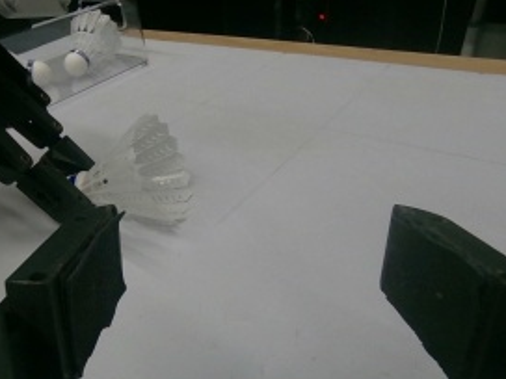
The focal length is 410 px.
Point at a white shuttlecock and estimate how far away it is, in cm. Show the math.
Location: (138, 179)
Endpoints: (115, 148), (180, 220)
Size in pixels = √((180 - 115)² + (220 - 148)²) = 97 px
Actual size ≈ 5.6 cm
Depth = focal length · actual size / size in pixels = 410 · 5.6 / 97 = 23.7 cm
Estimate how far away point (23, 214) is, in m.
0.267
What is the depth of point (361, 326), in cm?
17.0
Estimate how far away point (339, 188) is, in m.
0.248
